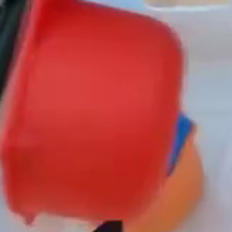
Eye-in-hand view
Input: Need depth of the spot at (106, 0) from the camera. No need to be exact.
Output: 30 centimeters
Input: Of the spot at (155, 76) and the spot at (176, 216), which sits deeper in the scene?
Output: the spot at (176, 216)
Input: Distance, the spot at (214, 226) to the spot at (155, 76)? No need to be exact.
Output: 16 centimeters
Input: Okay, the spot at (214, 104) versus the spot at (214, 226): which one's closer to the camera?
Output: the spot at (214, 226)
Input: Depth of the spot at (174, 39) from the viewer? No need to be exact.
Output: 15 centimeters
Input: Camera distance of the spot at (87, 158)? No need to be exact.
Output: 13 centimeters
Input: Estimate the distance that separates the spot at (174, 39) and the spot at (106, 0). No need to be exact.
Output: 16 centimeters
